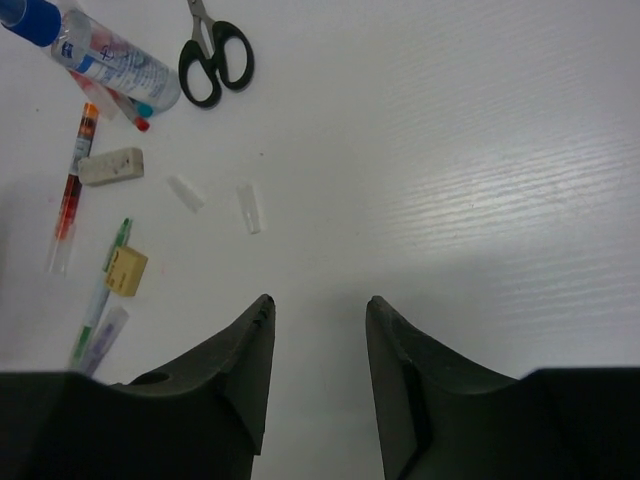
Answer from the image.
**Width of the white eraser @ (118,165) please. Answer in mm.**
23

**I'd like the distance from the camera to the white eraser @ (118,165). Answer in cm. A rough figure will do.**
29

